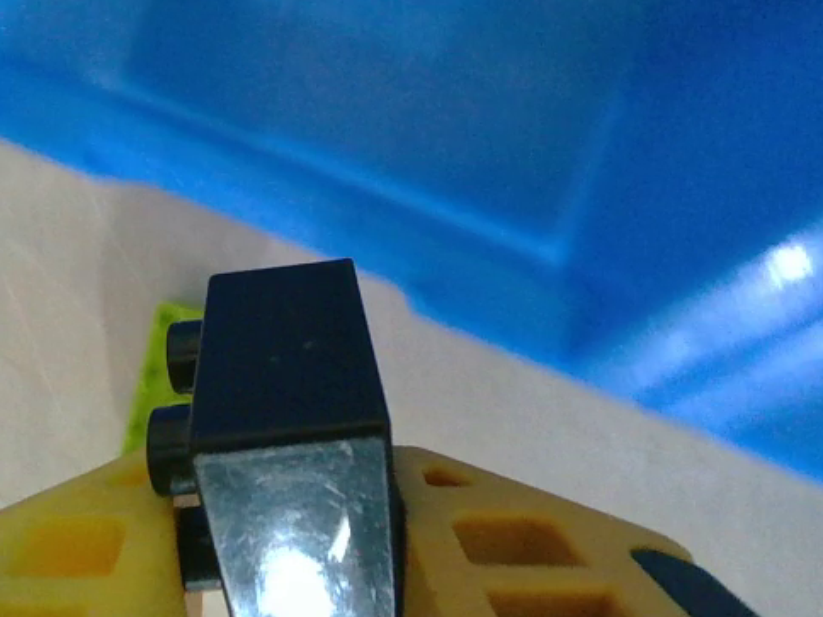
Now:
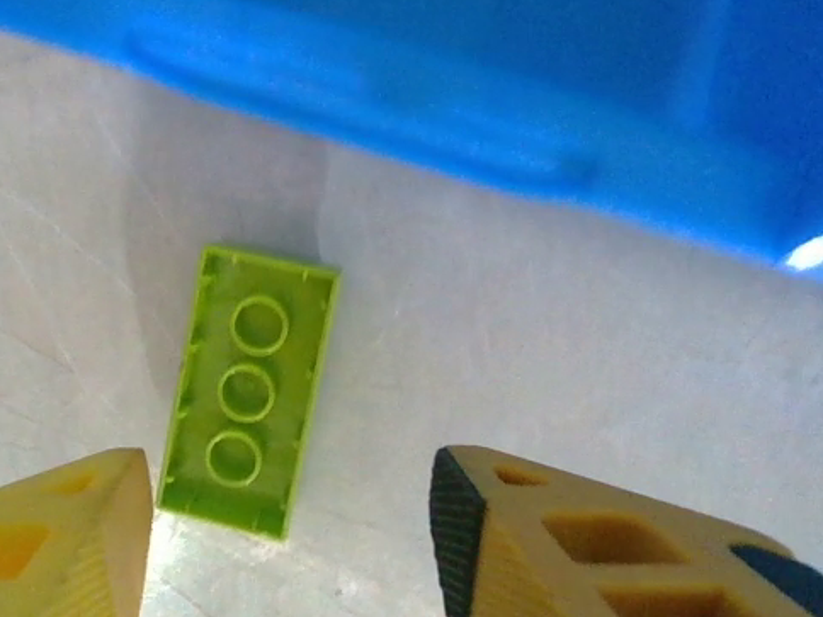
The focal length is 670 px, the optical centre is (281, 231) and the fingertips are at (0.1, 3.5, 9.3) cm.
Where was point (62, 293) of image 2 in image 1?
[45, 325]
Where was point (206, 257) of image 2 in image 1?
[162, 313]
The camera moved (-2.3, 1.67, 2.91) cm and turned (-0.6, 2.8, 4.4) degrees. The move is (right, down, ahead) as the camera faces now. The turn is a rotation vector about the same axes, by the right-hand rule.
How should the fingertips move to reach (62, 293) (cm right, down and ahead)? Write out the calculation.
Same point in image 1: (45, 325)
Lens distortion: small
With the camera's turn undone = (45, 325) rotated by (0.6, -2.8, -4.4) degrees = (16, 339)
Shift in x = 16 - 62 = -46 px
Pixels from centre = 16 - 281 = -265 px
Depth = (focal length * move right - pixels from centre * move ahead) / shift = (670 * (-2.3) - (-265) * 2.91) / (-46) = (-1541 - (-771.15)) / (-46) = -769.85 / (-46) = 16.7 cm
Right of the camera = (x - centre x) * depth / focal length = (62 - 281) * 16.7 / 670 = -5.5 cm
Down from the camera = (y - centre y) * depth / focal length = (293 - 231) * 16.7 / 670 = 1.5 cm
From the fingertips = (right, down, depth) - fingertips = (-5.5, 1.5, 16.7) - (0.1, 3.5, 9.3) = (-5.6, -2.0, 7.4) cm
Between the fingers? no
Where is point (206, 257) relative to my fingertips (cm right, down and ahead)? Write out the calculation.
Same point in image 1: (162, 313)
Lens distortion: small
With the camera's turn undone = (162, 313) rotated by (0.6, -2.8, -4.4) degrees = (135, 317)
Shift in x = 135 - 206 = -71 px
Pixels from centre = 135 - 281 = -146 px
Depth = (focal length * move right - pixels from centre * move ahead) / shift = (670 * (-2.3) - (-146) * 2.91) / (-71) = (-1541 - (-424.86)) / (-71) = -1116.14 / (-71) = 15.7 cm
Right of the camera = (x - centre x) * depth / focal length = (206 - 281) * 15.7 / 670 = -1.8 cm
Down from the camera = (y - centre y) * depth / focal length = (257 - 231) * 15.7 / 670 = 0.6 cm
From the fingertips = (right, down, depth) - fingertips = (-1.8, 0.6, 15.7) - (0.1, 3.5, 9.3) = (-1.9, -2.9, 6.4) cm
Between the fingers? no
